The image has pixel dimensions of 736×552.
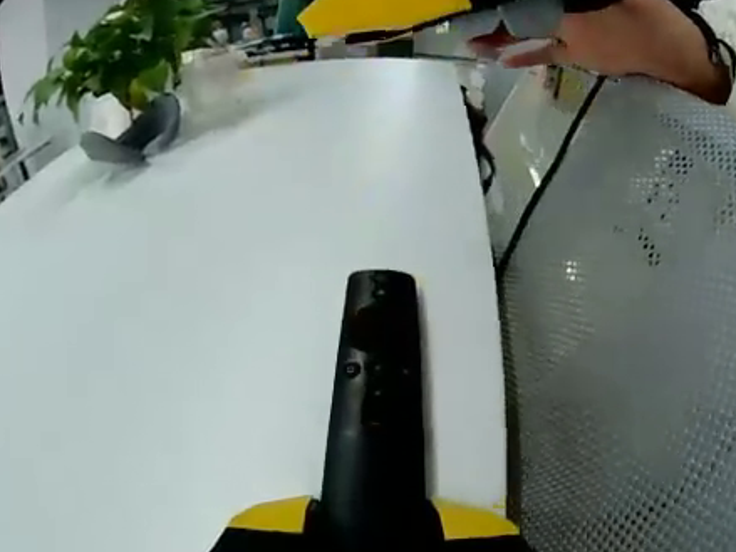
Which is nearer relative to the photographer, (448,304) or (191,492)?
(191,492)

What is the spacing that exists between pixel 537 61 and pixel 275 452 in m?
0.251

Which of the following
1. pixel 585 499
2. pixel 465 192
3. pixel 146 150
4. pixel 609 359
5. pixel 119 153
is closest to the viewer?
pixel 585 499

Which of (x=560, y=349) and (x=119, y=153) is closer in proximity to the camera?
(x=560, y=349)

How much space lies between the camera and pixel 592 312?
0.469ft

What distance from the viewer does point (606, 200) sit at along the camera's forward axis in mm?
153

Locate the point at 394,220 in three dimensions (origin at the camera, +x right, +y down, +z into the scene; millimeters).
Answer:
(20, -42, 266)

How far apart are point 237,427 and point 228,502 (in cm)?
3.6

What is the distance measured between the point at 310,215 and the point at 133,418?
0.194 metres

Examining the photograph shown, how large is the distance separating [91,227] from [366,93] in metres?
0.545

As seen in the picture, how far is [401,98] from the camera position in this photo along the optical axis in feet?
1.978

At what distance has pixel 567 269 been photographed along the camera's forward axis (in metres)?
0.168

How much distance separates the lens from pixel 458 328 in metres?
0.183

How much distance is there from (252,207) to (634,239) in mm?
280

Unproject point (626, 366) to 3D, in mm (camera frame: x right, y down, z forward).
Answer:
(108, 34, 116)

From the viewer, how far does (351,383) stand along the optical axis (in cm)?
13.1

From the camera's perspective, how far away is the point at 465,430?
138 mm

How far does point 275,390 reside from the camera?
15.8 centimetres

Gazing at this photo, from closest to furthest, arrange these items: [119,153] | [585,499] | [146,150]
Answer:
[585,499] < [119,153] < [146,150]

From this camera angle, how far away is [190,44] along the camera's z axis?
455 mm

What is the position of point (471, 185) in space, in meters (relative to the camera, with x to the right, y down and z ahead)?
(0.095, -0.086, 0.314)

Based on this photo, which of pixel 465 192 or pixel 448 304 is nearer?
pixel 448 304

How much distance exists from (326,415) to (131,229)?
0.281 metres
